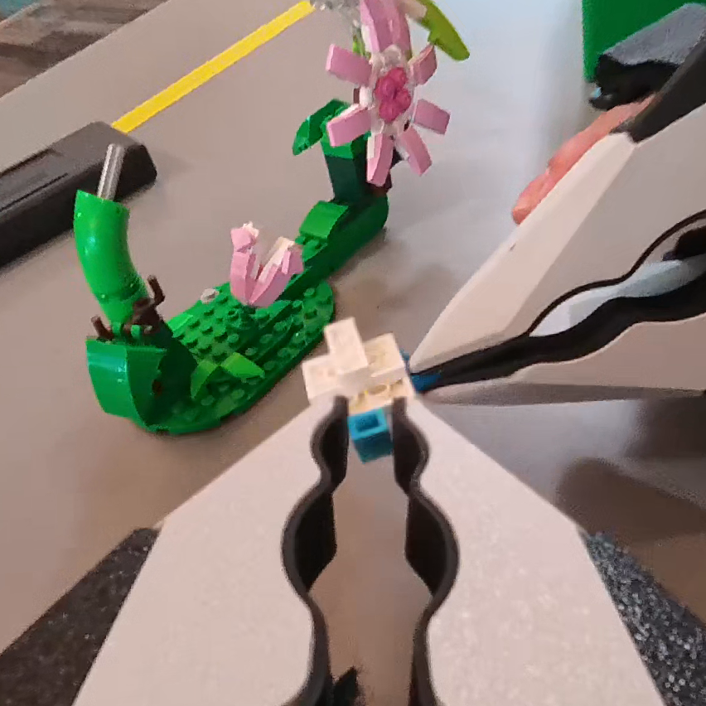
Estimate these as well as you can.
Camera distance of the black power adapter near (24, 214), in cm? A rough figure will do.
36 cm.

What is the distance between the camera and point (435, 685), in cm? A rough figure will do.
7 cm.

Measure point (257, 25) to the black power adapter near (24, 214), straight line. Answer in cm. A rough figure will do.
27 cm.

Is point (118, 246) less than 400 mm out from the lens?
Yes.

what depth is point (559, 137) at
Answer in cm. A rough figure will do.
33 cm.

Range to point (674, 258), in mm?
197 mm.

